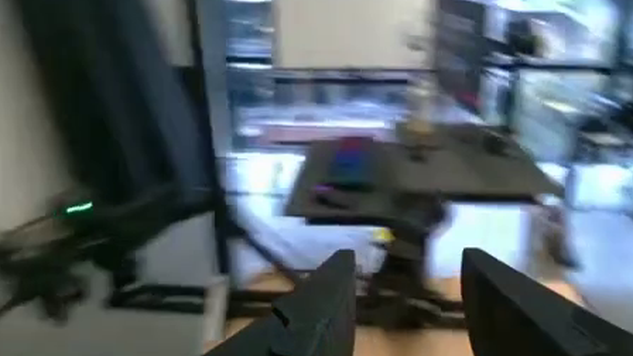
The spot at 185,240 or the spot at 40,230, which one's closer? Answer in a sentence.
In the comparison between the spot at 40,230 and the spot at 185,240, the closer to the camera is the spot at 40,230.
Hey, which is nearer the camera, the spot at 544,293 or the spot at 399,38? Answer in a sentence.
Of the spot at 544,293 and the spot at 399,38, the lower depth value goes to the spot at 544,293.
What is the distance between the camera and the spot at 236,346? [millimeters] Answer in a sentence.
The distance between the lens and the spot at 236,346 is 64 mm.
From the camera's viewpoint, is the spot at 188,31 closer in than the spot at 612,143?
Yes
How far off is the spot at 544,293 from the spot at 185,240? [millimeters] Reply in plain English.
Straight-line distance, the spot at 185,240 to the spot at 544,293: 1158 mm.
